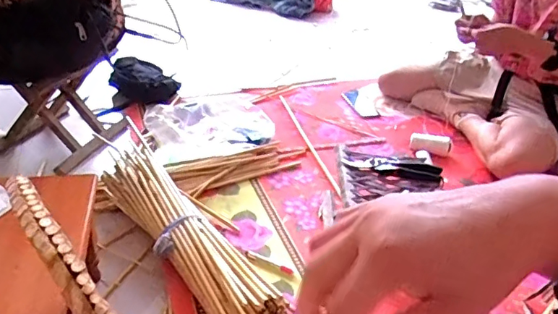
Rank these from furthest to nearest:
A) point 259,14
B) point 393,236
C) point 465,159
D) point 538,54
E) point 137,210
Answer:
point 259,14, point 465,159, point 538,54, point 137,210, point 393,236

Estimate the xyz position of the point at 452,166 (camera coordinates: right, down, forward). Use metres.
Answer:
(0.480, 0.027, 1.395)

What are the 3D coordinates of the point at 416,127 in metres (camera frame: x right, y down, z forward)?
(0.426, -0.091, 1.566)

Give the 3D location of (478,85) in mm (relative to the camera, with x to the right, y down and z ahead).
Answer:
(595, -213, 1512)

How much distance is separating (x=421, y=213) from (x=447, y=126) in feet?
4.454

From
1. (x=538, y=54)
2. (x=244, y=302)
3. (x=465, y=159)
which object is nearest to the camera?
(x=244, y=302)

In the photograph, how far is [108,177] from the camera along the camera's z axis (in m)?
1.188

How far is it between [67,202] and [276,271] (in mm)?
427

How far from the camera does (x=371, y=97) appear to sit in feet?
5.462

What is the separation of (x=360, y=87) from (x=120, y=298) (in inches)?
42.49

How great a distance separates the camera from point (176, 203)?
110.6cm

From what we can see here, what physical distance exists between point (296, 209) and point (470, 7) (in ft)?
5.918

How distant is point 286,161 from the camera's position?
4.497ft

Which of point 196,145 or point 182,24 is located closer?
point 196,145

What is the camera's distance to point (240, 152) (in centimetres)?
133.9

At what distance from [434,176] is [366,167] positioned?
5.74 inches

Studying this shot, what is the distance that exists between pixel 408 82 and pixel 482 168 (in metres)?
0.380

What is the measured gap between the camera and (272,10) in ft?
7.686

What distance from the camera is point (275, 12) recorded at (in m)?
2.326

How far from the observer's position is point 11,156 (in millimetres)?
1328

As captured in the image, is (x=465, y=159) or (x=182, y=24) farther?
(x=182, y=24)

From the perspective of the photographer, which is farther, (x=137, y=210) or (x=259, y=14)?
(x=259, y=14)

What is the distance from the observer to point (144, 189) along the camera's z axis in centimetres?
110.8
